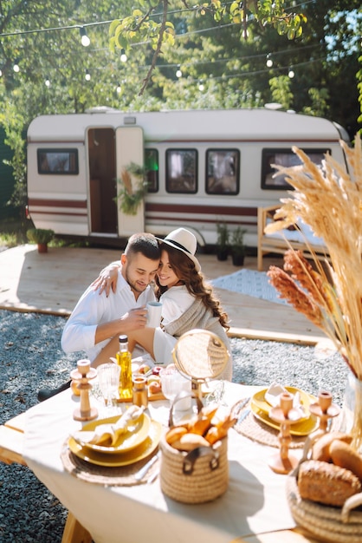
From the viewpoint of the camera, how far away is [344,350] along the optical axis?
1.75 m

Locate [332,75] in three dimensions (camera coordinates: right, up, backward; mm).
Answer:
(4078, 5240, -14672)

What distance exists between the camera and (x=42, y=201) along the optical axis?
33.4ft

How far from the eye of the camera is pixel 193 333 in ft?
6.81

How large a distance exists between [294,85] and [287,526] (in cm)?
1551

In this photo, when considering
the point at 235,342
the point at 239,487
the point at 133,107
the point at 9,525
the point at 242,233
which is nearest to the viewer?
the point at 239,487

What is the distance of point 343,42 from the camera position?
48.5 ft

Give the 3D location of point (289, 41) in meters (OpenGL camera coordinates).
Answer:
(3.09, 6.53, -15.53)

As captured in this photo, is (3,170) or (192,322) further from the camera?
(3,170)

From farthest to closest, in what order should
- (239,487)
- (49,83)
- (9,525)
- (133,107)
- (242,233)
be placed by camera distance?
(133,107), (49,83), (242,233), (9,525), (239,487)

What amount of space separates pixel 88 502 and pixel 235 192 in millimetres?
7431

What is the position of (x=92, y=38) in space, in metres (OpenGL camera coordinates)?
(-2.04, 5.34, -12.55)

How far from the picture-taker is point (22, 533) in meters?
2.76

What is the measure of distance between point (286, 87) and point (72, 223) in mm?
7396

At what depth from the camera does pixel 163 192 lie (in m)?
9.36

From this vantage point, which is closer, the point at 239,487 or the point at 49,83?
the point at 239,487

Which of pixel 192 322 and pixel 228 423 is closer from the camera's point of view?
pixel 228 423

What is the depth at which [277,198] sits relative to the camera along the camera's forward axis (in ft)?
28.4

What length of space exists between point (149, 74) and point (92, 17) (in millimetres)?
9707

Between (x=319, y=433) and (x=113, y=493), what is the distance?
689mm

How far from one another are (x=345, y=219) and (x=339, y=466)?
703 mm

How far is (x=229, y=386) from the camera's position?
2.53 meters

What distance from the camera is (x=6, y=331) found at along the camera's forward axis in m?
5.79
